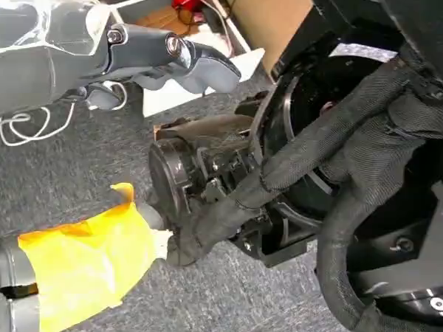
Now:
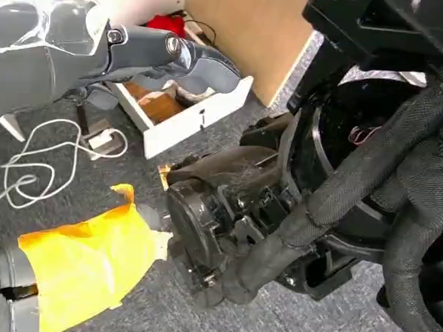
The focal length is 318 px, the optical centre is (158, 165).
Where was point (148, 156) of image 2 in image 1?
[145, 114]
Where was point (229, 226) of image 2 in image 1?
[202, 188]
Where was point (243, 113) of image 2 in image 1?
[247, 86]
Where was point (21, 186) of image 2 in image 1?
[14, 123]
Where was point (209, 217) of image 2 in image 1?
[184, 176]
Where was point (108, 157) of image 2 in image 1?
[106, 109]
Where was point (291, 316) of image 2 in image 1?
[255, 287]
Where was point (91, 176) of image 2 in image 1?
[86, 125]
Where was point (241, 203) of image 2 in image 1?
[215, 167]
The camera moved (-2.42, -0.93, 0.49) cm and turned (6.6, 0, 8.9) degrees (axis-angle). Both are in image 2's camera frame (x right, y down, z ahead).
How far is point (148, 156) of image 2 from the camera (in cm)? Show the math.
In image 1: (145, 114)
Lens distortion: small
Corrected for the turn = (145, 114) rotated by (-6.6, 0, -8.9) degrees = (140, 153)
Shift in x = 140 - 148 = -8 px, too small to triangulate
Depth by eye ≈ 102.9 cm
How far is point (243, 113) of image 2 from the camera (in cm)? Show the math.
In image 1: (247, 86)
Lens distortion: small
Corrected for the turn = (247, 86) rotated by (-6.6, 0, -8.9) degrees = (235, 111)
Shift in x = 235 - 243 = -8 px, too small to triangulate
Depth by eye ≈ 111.0 cm
